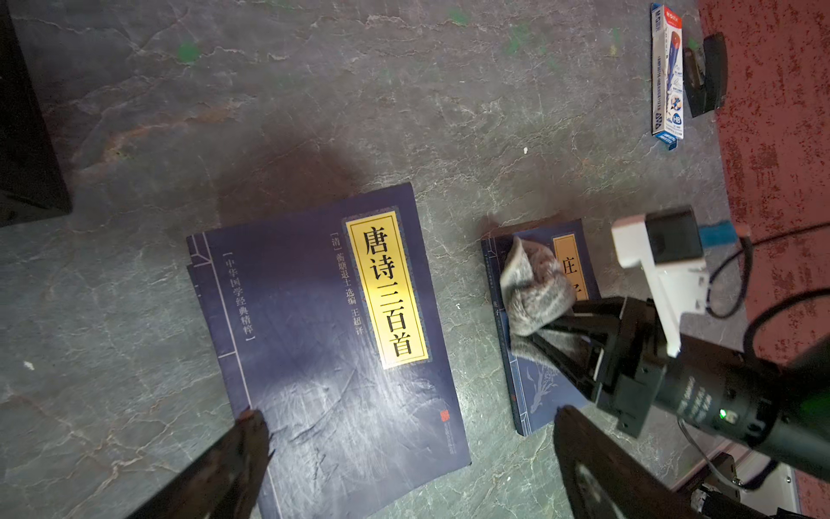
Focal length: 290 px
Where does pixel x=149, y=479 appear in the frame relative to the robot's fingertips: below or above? In the frame, pixel x=149, y=479 is below the robot's fingertips.
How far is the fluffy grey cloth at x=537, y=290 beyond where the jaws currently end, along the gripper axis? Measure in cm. About 14.6 centimetres, forward only.
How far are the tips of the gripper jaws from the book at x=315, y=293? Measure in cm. Something like 10.3 centimetres.
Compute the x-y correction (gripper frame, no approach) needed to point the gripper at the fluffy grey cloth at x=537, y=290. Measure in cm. To center the fluffy grey cloth at x=537, y=290 on the tool axis, the gripper moves 10.6 centimetres to the right and 4.7 centimetres down.
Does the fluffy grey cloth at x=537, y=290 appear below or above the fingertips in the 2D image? The fluffy grey cloth at x=537, y=290 appears above the fingertips in the 2D image.
